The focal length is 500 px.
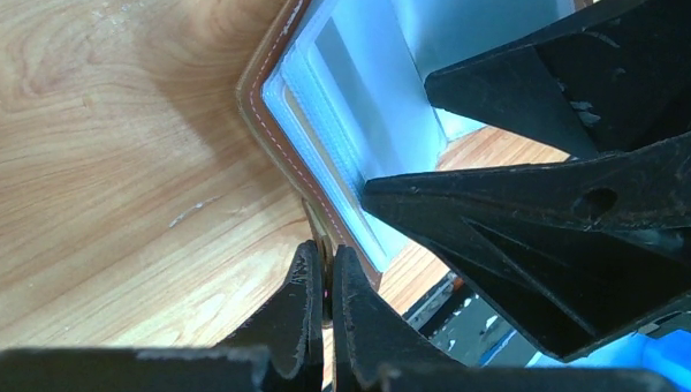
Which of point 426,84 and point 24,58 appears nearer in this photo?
point 24,58

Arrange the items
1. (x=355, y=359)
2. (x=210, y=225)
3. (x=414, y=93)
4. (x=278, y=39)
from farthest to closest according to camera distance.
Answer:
(x=414, y=93), (x=210, y=225), (x=278, y=39), (x=355, y=359)

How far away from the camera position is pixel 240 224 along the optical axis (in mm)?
175

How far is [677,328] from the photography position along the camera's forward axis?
0.445 ft

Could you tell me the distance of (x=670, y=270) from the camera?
108mm

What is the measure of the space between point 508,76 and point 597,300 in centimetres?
8.1

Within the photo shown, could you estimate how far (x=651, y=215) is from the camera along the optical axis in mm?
93

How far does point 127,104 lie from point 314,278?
0.242ft

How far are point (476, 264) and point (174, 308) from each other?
0.332 ft

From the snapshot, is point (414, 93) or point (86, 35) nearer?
point (86, 35)

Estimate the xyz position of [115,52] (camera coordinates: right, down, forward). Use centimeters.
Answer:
(-6.2, -3.9, 13.2)

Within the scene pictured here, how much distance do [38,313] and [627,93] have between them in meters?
0.19

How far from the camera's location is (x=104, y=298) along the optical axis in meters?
0.15

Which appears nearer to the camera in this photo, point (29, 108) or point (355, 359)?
point (355, 359)

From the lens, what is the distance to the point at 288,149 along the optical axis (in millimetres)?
142

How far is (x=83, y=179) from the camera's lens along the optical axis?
135 millimetres

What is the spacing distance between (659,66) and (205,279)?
15.9cm

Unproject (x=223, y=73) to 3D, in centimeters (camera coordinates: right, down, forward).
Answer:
(-3.8, -3.8, 15.5)

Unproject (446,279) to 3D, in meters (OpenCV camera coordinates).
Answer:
(0.058, 0.048, 0.287)

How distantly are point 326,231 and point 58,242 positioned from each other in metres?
0.08

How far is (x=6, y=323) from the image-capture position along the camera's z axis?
132 millimetres

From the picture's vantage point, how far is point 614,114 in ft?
0.55

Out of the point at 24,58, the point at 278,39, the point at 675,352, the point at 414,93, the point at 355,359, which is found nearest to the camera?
the point at 355,359
